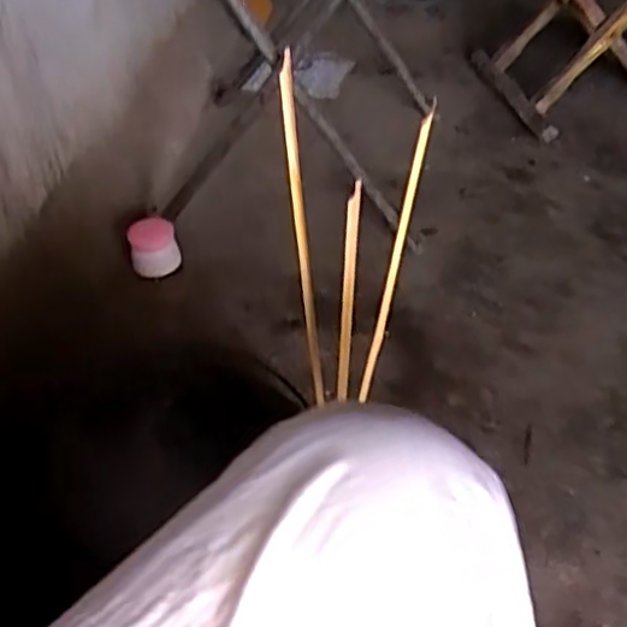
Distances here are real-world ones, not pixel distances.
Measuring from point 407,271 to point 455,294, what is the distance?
71 mm

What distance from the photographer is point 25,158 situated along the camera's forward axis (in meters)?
0.927

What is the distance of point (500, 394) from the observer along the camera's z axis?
90.2 cm

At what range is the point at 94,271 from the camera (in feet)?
3.385

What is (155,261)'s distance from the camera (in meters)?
1.070

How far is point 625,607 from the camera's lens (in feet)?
2.314

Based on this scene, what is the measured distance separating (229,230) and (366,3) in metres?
0.978

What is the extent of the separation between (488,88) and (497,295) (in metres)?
0.541

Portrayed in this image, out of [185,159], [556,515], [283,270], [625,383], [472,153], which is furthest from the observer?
[185,159]

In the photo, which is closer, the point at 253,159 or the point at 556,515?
the point at 556,515

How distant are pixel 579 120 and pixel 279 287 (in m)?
0.671

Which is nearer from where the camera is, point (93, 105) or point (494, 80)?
point (93, 105)

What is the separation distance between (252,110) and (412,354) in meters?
0.364

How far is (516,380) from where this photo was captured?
35.63 inches

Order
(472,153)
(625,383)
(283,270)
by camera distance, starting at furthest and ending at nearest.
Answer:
(472,153), (283,270), (625,383)

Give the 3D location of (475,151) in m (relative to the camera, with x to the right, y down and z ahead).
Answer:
(0.249, -0.249, 1.228)

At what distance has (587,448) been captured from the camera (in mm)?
831

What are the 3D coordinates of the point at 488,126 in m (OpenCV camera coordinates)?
(0.287, -0.307, 1.317)

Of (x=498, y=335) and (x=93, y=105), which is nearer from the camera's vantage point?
(x=498, y=335)

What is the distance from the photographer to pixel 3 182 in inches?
36.71

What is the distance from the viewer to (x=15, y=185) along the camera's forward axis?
941 millimetres

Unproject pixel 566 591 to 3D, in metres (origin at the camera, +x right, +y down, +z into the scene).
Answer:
(0.220, 0.241, 0.713)
